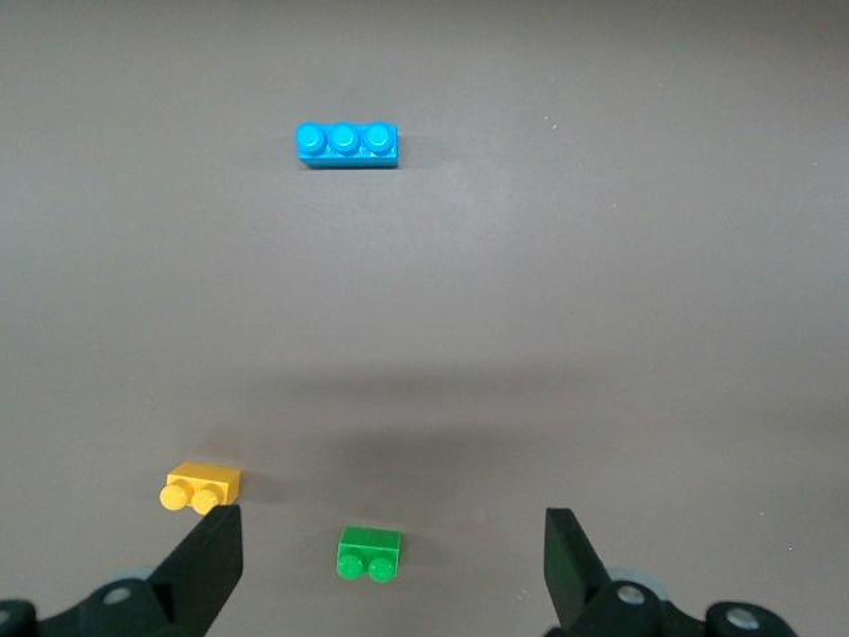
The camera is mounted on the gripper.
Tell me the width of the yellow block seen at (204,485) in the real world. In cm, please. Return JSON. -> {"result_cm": 7.1}
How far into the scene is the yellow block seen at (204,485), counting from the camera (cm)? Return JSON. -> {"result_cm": 52.0}
